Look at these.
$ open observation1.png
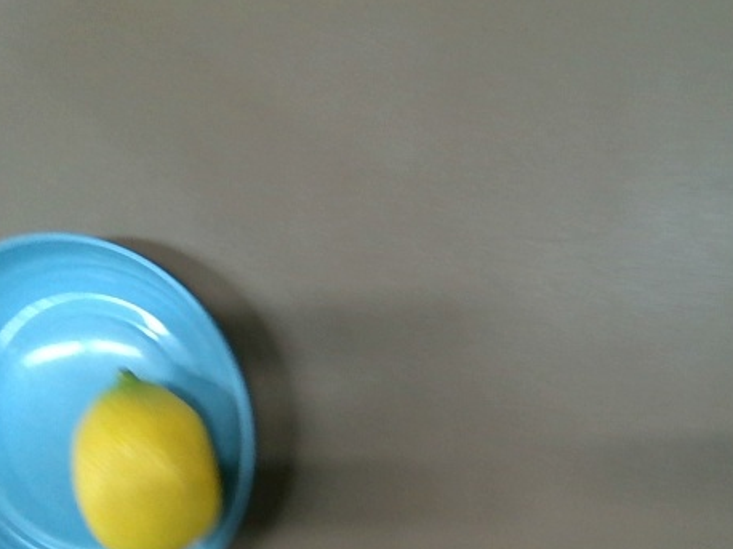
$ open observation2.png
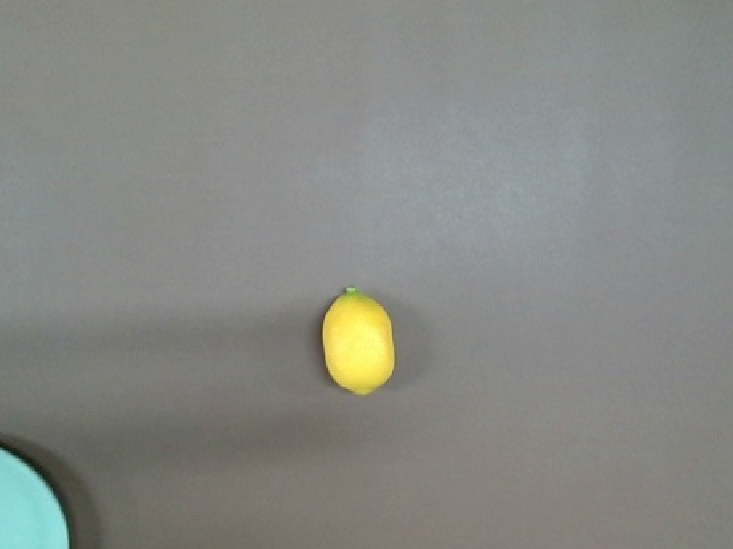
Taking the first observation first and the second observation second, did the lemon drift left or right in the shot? right
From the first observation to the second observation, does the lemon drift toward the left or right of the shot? right
